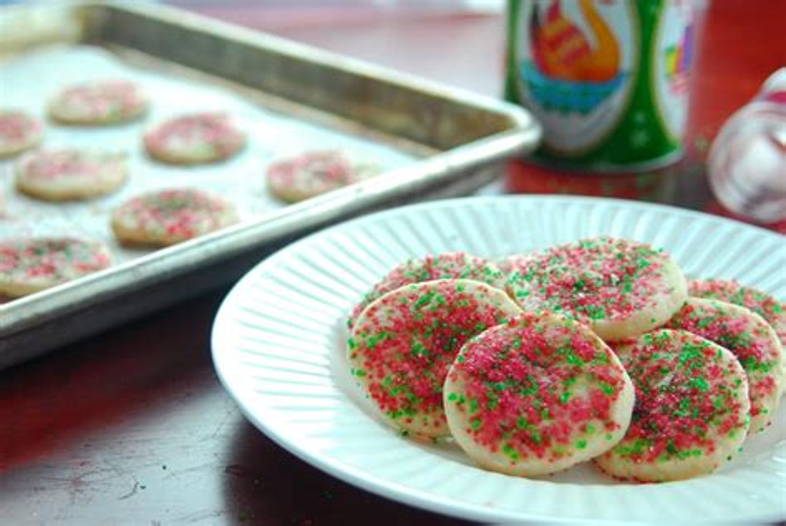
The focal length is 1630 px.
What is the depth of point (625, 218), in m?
0.68
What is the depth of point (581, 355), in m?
0.54
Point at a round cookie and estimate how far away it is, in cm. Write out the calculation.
Position in the image: (536, 395)
Edge pixels: (445, 404), (632, 389)
Span in the image = sqrt((632 - 445)^2 + (404 - 389)^2) = 188 px
Real span ≈ 6.1 cm
Distance from the camera = focal length * real span / span in the image = 1630 * 6.1 / 188 = 52.9 cm
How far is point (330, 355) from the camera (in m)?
0.59
